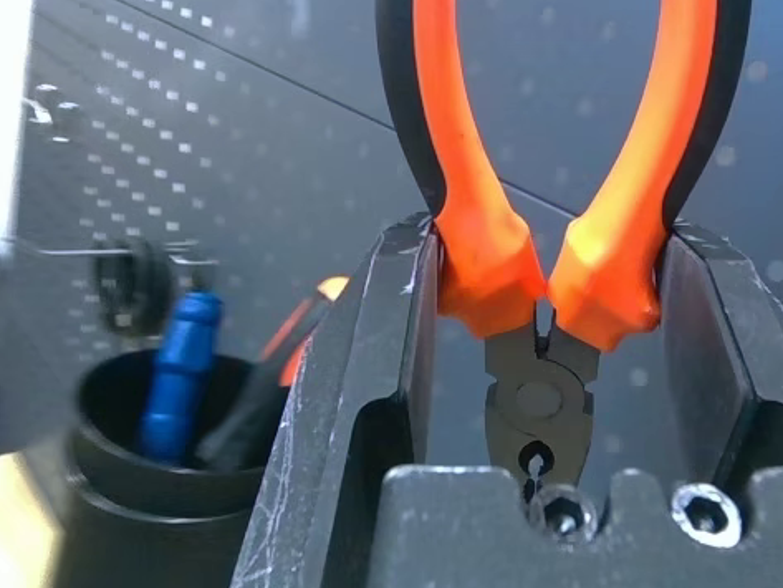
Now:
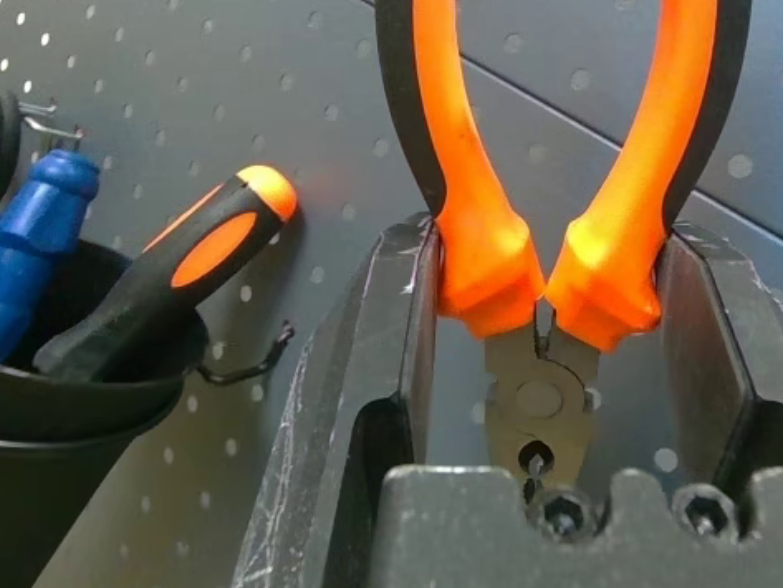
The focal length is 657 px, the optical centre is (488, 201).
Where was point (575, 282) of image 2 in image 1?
moved
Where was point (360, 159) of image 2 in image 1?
hidden
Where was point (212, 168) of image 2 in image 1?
[308, 276]
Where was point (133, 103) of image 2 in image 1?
[245, 230]
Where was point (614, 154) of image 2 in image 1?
hidden
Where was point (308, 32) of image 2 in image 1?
[360, 160]
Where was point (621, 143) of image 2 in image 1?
hidden
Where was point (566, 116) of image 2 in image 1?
[559, 208]
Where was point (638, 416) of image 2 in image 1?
[651, 453]
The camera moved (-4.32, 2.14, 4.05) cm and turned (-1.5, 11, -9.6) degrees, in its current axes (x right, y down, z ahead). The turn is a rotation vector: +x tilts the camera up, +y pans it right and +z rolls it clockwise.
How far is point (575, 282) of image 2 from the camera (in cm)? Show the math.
Match in image 1: it moved, so can't triangulate
Depth by eye ~ 11.0 cm
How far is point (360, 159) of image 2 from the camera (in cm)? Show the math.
Match in image 1: hidden, so can't triangulate
Depth by eye ~ 22.6 cm
